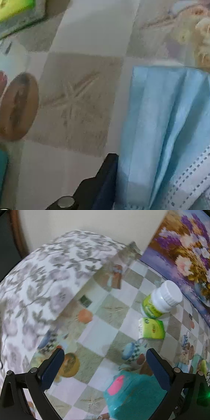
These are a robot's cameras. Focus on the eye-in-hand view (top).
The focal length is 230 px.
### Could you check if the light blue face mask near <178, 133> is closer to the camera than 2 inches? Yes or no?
no

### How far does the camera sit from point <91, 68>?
about 6.1 inches

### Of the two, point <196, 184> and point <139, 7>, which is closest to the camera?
point <196, 184>

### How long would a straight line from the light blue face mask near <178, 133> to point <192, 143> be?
about 0.3 inches

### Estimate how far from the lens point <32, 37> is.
about 7.1 inches

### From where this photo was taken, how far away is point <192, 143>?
about 3.9 inches

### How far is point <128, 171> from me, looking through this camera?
about 4.2 inches

